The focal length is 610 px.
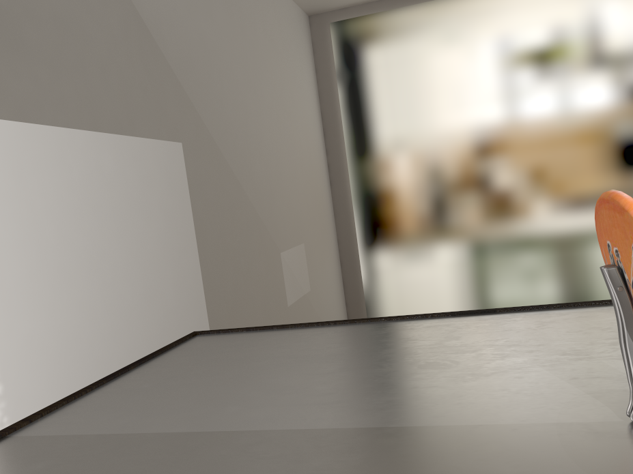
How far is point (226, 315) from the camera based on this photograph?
252cm

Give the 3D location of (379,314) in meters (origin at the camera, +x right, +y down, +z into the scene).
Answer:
(0.47, 0.58, 4.52)

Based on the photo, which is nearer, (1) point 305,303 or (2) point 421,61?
(1) point 305,303

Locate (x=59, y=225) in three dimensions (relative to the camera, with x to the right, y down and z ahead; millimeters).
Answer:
(-678, -31, 1587)

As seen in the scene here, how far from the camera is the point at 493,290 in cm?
429

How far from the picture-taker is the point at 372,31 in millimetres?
4364

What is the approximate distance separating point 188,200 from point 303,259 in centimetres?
146

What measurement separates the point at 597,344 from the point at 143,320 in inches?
58.5

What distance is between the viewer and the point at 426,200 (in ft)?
14.3

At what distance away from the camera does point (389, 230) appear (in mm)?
4448

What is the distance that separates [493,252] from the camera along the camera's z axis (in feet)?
14.0

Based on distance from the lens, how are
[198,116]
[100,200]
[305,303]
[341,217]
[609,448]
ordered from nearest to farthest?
[609,448] < [100,200] < [198,116] < [305,303] < [341,217]

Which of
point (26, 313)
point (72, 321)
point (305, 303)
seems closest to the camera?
point (26, 313)

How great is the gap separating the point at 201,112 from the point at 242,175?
0.45 m

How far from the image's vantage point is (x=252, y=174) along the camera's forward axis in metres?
3.01

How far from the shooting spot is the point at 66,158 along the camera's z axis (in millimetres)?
1646

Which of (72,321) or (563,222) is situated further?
(563,222)

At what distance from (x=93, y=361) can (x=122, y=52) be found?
100 cm

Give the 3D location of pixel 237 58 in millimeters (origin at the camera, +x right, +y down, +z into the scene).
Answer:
(-388, -880, 2990)

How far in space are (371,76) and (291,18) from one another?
29.0 inches

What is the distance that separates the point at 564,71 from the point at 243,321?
283 centimetres

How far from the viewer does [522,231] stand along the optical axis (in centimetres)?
421

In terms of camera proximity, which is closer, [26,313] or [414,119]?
[26,313]
